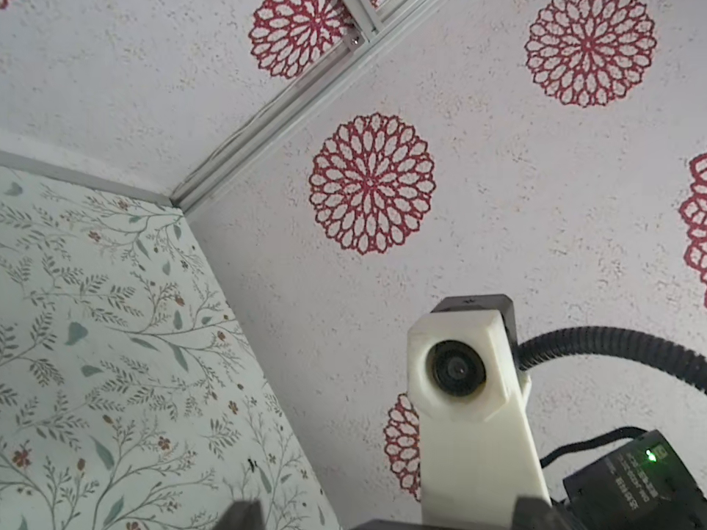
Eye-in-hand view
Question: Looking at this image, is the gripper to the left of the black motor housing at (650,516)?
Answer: yes

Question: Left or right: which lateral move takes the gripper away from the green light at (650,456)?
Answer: left

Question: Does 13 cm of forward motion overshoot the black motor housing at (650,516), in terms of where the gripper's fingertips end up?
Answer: yes

